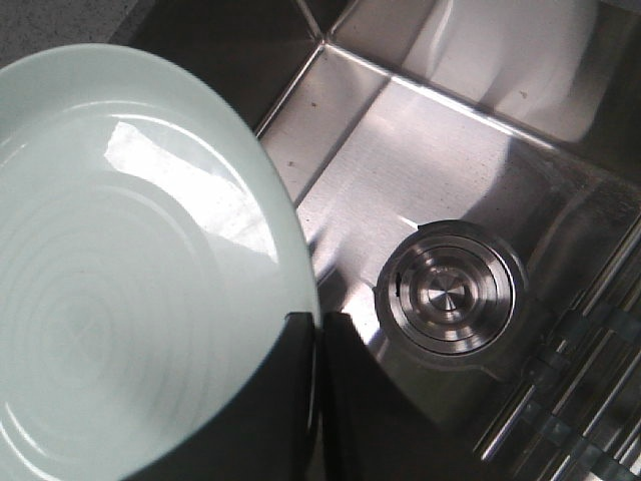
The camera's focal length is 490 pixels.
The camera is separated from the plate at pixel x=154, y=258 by 16 centimetres.
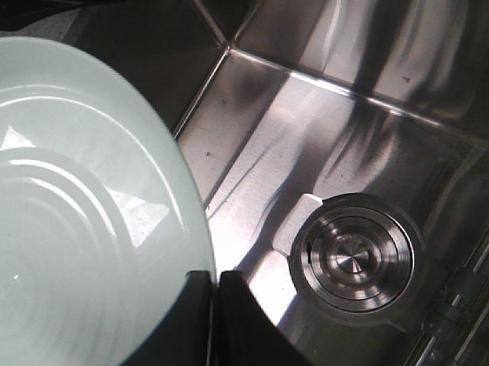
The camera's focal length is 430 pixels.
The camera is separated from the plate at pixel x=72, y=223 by 16 centimetres.
